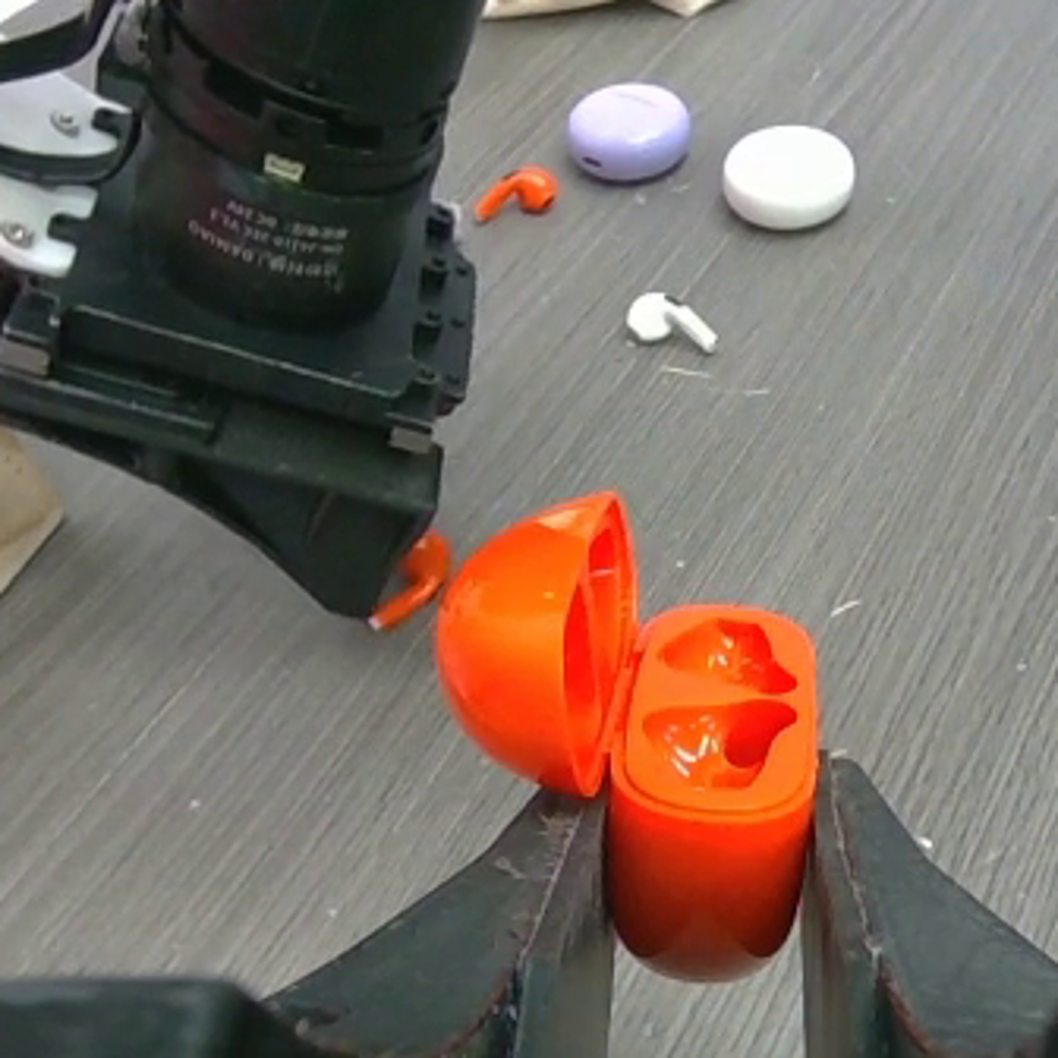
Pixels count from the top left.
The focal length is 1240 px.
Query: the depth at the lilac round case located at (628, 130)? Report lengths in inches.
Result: About 19 in
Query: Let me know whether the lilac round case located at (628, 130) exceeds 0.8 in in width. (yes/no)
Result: Yes
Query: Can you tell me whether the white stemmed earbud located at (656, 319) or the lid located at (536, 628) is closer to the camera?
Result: The lid
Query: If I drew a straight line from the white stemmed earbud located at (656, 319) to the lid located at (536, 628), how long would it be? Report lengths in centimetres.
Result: About 33 cm
